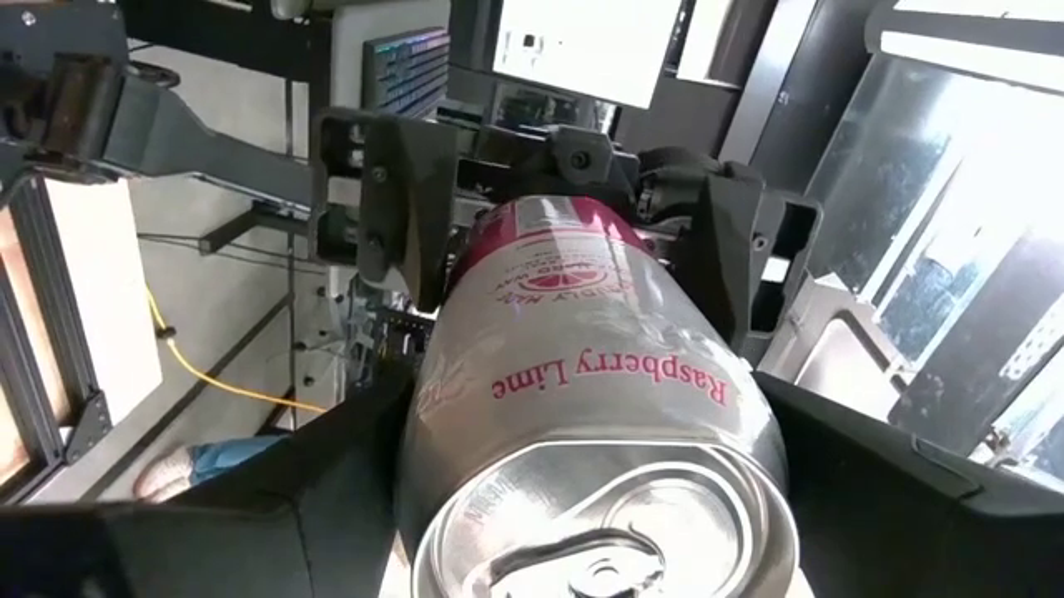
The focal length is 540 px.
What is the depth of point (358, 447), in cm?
7.4
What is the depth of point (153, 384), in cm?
70.9
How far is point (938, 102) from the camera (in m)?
2.458
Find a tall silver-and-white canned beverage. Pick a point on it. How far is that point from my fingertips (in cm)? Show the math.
Where the fingertips would meet: pixel (594, 390), depth ≈ 10.9 cm
Tall silver-and-white canned beverage: pixel (592, 467), depth ≈ 7.1 cm
Forward = object depth - fingertip depth = 7.1 - 10.9 = -3.8 cm
Right of the fingertips ≈ -0.4 cm
Down from the fingertips ≈ 0.4 cm
Distance = √(forward² + right² + down²) = √((-3.8)² + (-0.4)² + 0.4²) = 3.8 cm
